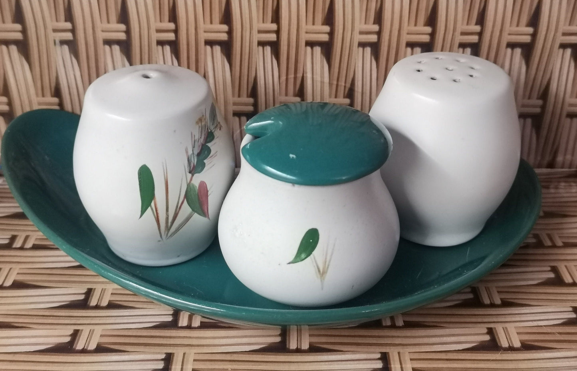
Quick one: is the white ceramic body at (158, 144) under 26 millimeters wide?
Nope.

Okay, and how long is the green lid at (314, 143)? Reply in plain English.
around 50 millimeters

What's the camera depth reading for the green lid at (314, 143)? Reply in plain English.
About 268 millimeters.

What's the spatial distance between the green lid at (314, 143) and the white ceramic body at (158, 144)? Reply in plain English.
approx 59 millimeters

